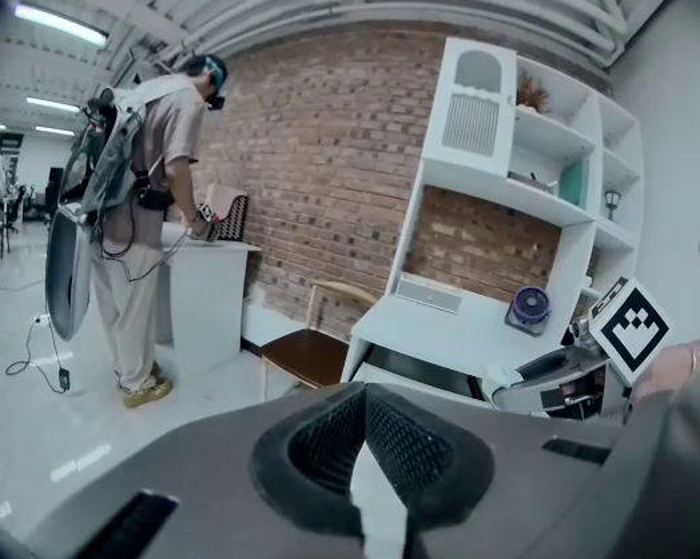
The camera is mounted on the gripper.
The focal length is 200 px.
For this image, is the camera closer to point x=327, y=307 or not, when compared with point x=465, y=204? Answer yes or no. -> no
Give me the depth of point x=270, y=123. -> around 111.5cm
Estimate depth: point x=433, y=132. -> around 58.1cm
